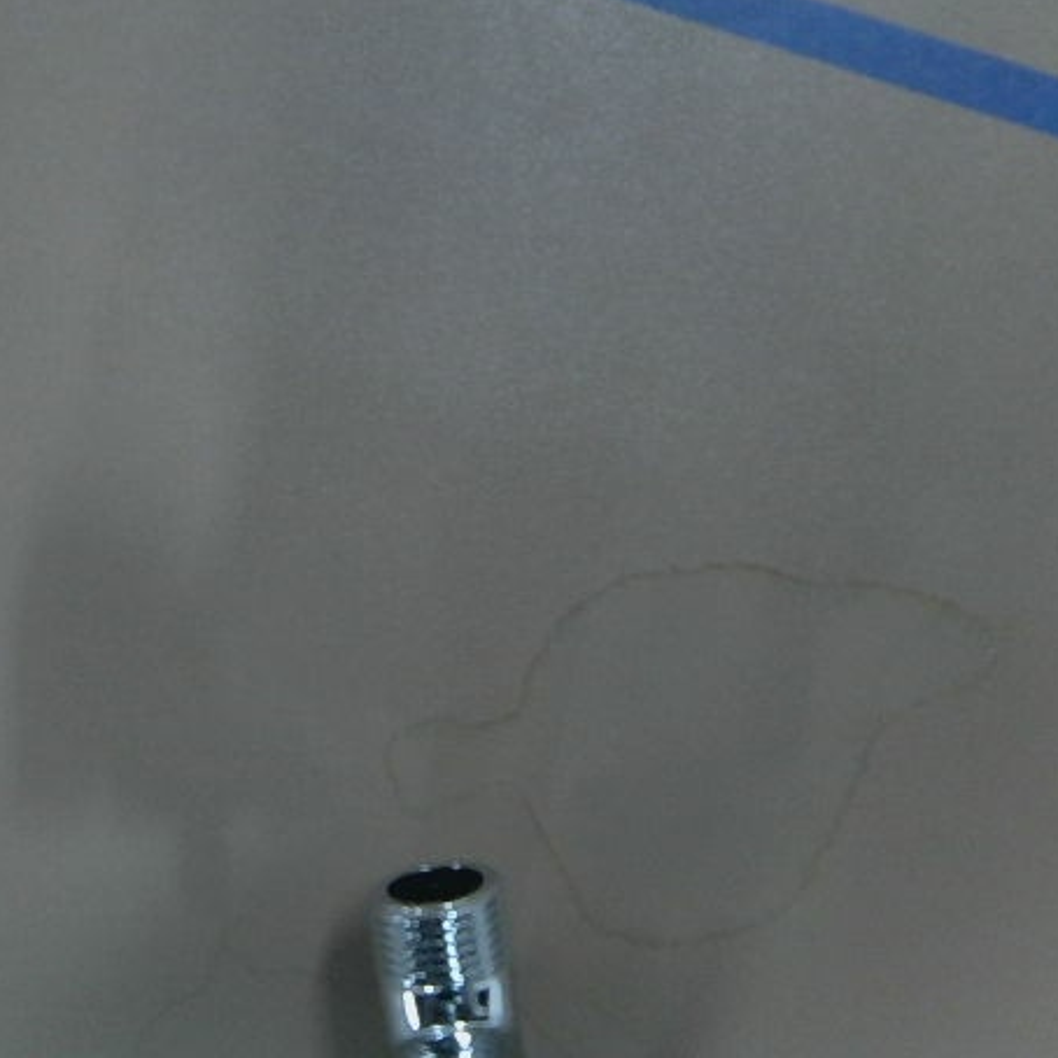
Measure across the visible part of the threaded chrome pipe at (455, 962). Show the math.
Physical span: about 1.9 cm
Endpoints: (379, 973), (506, 956)
Apparent span = sqrt((506 - 379)^2 + (973 - 956)^2) = 128 px
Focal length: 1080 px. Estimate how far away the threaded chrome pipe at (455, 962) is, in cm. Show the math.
Distance from the camera = focal length * physical span / apparent span = 1080 * 1.9 / 128 = 16.0 cm
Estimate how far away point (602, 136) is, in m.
0.188
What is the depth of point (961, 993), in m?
0.191
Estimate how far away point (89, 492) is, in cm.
18.8
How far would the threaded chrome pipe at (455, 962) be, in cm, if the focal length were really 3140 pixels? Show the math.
Distance from the camera = focal length * physical span / apparent span = 3140 * 1.9 / 128 = 46.6 cm
